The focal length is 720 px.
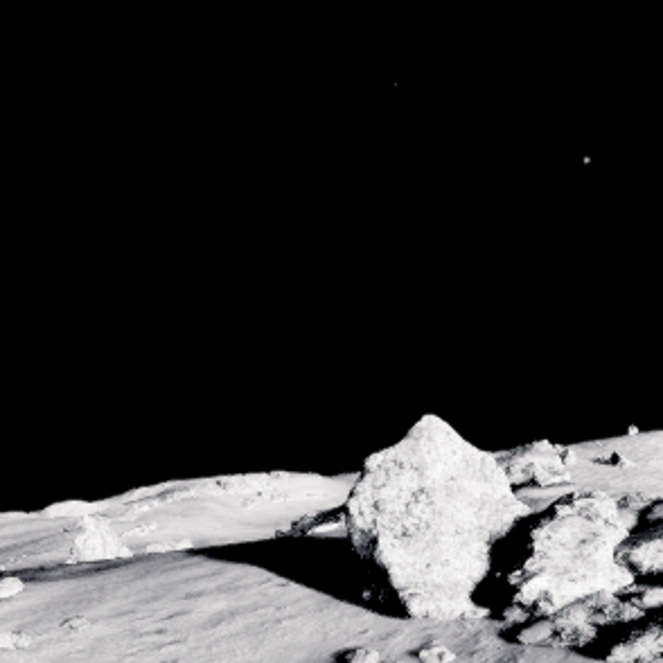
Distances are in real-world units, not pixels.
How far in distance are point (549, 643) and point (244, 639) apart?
4.94 m

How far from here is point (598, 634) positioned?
29.9ft

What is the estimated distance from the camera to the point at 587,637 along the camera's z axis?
8961mm

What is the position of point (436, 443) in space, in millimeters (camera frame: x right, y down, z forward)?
(1923, 2199, 13215)

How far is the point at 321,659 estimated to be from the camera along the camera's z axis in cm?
1000

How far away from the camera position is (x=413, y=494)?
12719 mm

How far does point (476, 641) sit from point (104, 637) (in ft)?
21.9

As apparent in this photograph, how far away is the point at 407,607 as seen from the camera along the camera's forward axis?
10.8m

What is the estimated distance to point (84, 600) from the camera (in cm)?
1439

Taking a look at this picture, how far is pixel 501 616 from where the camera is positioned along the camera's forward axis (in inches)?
406

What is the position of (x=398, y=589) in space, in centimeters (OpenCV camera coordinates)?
(108, 429, 1119)

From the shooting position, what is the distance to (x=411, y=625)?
35.0 feet

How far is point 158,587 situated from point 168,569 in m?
1.62

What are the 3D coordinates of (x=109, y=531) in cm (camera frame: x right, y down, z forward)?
(-1133, 1041, 3503)
